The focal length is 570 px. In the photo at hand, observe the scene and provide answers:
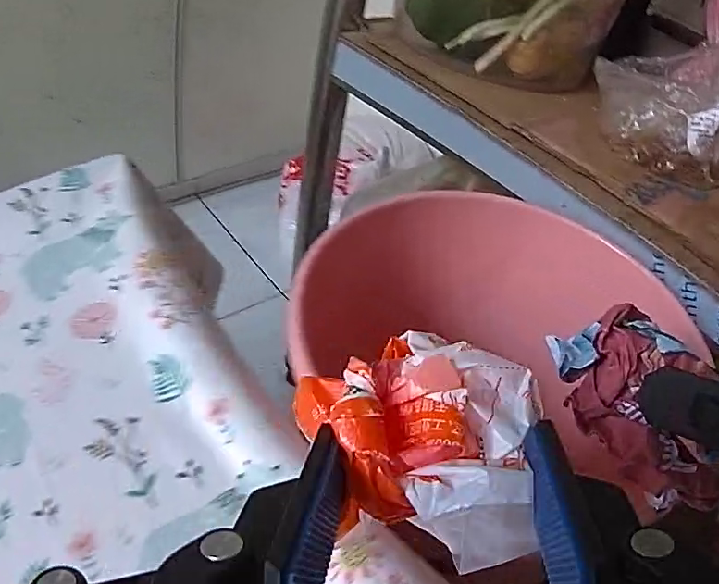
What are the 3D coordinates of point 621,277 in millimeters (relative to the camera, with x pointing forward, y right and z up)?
(329, 162, 9)

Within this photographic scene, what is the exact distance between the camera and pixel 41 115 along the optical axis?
0.79 m

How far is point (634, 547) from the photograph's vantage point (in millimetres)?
71

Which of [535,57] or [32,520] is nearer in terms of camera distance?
[32,520]

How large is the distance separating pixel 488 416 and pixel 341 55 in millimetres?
452

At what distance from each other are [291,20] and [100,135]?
40.0 cm

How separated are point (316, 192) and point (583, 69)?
1.008ft

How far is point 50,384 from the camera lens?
0.22 m

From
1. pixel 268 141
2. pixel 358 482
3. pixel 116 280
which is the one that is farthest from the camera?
pixel 268 141

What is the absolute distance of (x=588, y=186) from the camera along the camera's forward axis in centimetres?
34.6

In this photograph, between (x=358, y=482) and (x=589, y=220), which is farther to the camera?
(x=589, y=220)

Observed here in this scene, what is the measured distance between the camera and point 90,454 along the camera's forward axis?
0.20m

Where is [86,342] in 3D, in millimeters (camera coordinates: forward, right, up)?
(239, -125, -23)

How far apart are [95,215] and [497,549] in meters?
0.27

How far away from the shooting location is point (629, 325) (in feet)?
0.54

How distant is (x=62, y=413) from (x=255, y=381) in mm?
85

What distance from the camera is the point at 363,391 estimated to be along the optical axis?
0.12 metres

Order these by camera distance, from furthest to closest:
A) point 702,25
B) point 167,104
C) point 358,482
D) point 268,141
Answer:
point 268,141 > point 167,104 > point 702,25 > point 358,482

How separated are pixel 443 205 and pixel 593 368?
0.19 meters

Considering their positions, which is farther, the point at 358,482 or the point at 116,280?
the point at 116,280

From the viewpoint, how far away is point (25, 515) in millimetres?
176

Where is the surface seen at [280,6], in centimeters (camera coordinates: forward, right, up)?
(93.7, -15.6, 51.4)

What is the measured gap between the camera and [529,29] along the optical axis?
1.284ft
